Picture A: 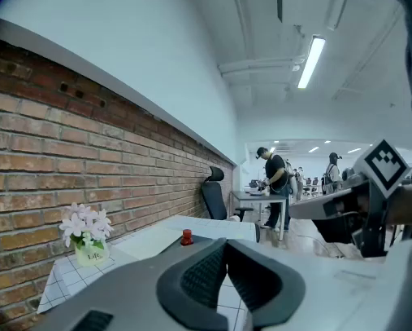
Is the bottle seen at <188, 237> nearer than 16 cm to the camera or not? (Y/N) N
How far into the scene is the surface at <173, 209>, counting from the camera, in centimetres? 92.9
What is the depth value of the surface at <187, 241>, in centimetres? 36.8
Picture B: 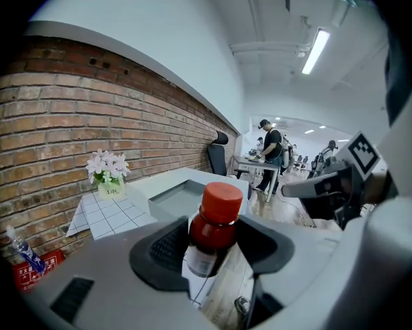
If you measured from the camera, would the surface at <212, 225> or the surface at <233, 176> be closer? surface at <212, 225>
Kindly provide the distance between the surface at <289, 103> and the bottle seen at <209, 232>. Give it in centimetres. 371.0
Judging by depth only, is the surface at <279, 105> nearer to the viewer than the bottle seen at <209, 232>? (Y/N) N
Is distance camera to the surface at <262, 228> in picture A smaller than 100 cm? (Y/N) N
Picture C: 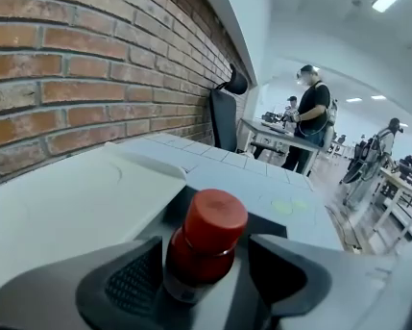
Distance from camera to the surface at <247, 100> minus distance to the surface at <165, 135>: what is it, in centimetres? 198.7
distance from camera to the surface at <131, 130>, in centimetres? 46.0
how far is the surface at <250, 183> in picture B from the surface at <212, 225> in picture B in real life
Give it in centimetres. 305.9
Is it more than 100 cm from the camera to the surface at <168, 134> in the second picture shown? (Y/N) N
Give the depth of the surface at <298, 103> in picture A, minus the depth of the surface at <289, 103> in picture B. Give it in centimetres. 52.6
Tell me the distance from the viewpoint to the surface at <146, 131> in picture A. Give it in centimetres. 74.1
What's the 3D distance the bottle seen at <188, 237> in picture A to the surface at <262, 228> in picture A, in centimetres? 245.7
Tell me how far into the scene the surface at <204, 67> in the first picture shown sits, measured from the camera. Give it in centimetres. 125.3
